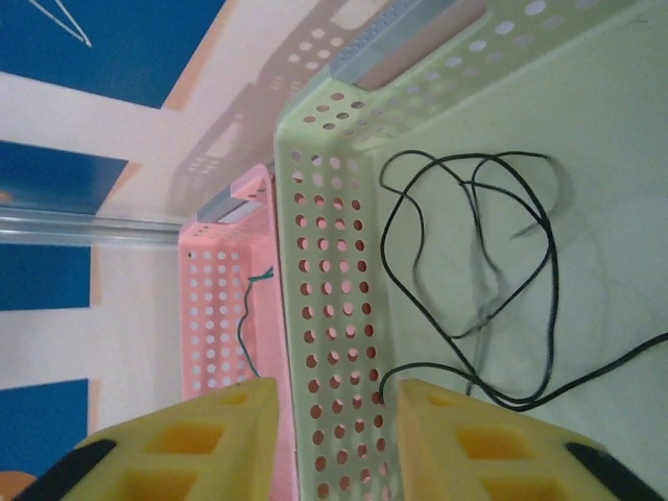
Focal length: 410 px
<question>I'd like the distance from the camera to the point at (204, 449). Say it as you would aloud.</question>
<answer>Seven centimetres</answer>
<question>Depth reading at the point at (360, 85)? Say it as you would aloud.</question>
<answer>Twenty-three centimetres</answer>
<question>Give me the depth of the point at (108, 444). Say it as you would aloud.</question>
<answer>Six centimetres</answer>
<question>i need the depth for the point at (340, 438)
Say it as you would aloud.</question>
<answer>Twenty-five centimetres</answer>
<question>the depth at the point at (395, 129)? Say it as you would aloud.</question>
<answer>Twenty-eight centimetres</answer>
